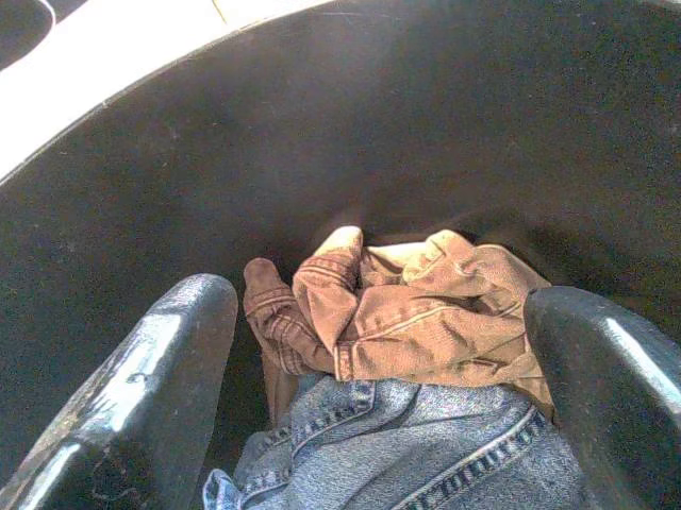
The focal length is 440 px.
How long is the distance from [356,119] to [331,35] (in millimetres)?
40

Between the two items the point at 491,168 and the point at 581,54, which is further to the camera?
the point at 491,168

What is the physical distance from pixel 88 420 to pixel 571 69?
0.150m

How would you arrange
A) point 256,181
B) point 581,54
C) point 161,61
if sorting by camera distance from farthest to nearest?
point 256,181 → point 161,61 → point 581,54

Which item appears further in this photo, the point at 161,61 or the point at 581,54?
the point at 161,61

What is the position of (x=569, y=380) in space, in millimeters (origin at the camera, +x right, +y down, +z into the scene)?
(44, 24, 84)

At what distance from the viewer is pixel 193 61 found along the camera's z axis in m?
0.185

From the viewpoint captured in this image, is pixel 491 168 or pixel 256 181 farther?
pixel 256 181

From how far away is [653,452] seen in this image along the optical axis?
6.2cm

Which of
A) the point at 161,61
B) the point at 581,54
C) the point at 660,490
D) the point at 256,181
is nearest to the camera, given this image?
the point at 660,490

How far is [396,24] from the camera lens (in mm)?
162

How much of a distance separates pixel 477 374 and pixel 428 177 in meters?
0.102

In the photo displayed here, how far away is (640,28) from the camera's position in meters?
0.109

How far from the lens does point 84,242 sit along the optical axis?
22.3 centimetres

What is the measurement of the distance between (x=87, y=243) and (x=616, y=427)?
0.777 feet

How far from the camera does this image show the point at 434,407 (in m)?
0.223

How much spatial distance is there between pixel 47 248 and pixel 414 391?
0.649ft

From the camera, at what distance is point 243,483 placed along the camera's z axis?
27.0 cm

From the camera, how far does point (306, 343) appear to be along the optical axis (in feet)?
0.826

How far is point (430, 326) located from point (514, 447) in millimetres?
69

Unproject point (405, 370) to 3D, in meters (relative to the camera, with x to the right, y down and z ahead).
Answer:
(0.032, 0.058, 0.223)

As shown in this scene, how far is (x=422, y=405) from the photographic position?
0.225m

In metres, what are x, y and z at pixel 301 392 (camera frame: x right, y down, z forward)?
(-0.026, 0.083, 0.265)
